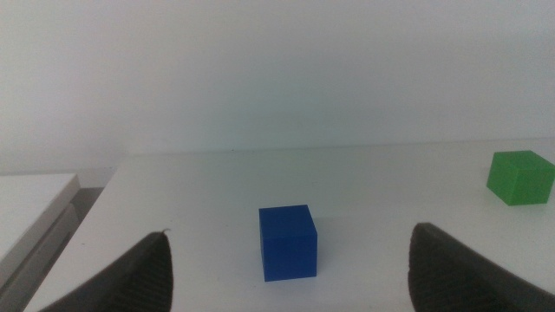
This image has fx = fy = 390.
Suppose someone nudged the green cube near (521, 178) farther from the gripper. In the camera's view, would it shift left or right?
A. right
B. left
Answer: A
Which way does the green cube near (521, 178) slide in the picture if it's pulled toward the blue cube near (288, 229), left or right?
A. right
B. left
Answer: B
